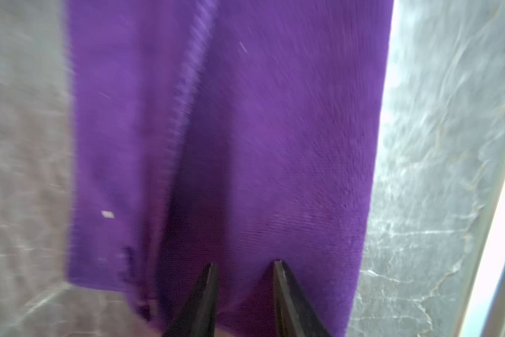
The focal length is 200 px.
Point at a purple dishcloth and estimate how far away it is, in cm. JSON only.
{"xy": [229, 83], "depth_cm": 9.0}
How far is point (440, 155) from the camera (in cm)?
8.6
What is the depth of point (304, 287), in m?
0.098
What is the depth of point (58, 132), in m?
0.121
